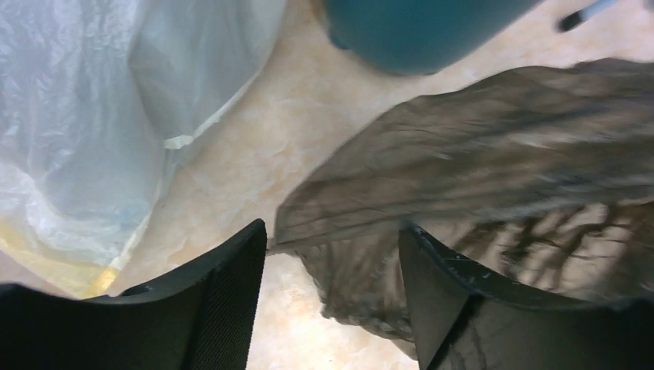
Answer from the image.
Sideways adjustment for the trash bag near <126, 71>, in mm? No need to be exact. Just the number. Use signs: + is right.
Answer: -116
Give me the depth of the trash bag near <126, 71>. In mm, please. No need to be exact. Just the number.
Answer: 185
